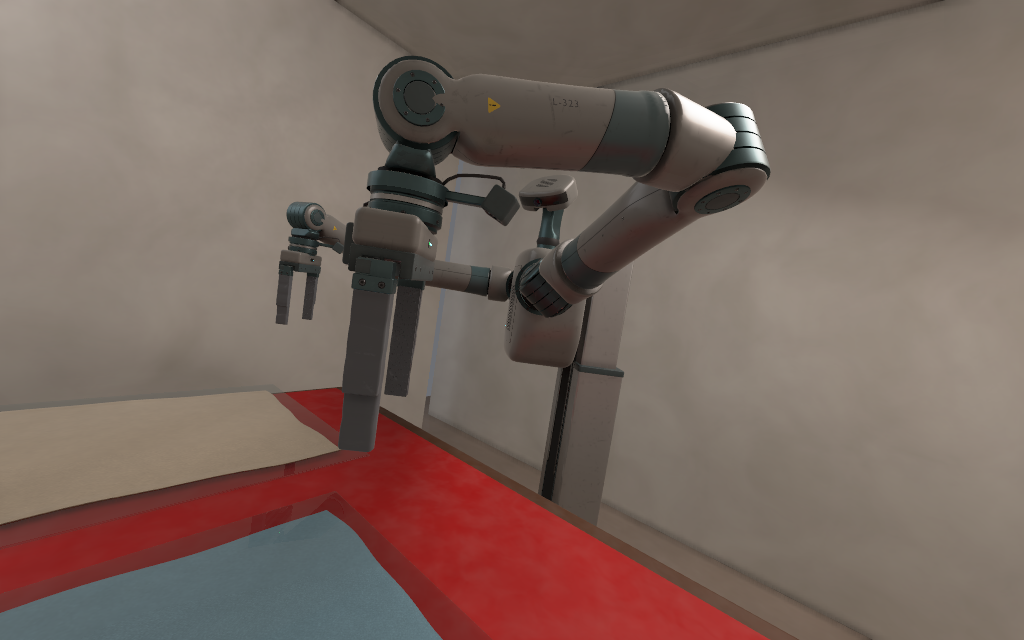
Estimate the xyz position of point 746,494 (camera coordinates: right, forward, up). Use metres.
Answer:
(1.063, 1.723, -0.791)

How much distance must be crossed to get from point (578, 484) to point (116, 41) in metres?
2.198

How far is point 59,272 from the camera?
1.366m

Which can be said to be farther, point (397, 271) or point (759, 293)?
point (759, 293)

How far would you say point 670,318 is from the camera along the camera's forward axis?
1.966 meters

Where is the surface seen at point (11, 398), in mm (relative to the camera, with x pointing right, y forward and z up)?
(-1749, 1329, -274)

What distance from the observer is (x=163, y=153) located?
152.0cm

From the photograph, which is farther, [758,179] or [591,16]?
[591,16]

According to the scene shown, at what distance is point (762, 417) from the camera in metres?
1.698

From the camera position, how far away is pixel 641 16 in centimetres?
169.9

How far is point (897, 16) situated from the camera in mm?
1479

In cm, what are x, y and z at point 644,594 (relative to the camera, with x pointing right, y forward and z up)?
(17.4, 49.9, -36.0)

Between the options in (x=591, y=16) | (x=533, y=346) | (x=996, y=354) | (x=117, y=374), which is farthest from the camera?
(x=591, y=16)

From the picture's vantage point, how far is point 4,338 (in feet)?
4.256

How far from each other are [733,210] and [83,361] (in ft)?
9.147

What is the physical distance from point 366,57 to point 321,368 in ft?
5.646

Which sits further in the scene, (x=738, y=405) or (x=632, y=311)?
(x=632, y=311)

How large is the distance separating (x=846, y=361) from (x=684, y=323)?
0.633 metres

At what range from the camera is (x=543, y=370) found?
245.0 centimetres

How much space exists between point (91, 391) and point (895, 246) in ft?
10.322

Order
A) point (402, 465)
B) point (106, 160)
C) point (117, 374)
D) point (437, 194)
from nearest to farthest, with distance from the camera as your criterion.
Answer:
point (437, 194) < point (402, 465) < point (106, 160) < point (117, 374)

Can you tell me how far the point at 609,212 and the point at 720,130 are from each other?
0.659 feet

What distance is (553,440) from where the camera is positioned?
44.89 inches
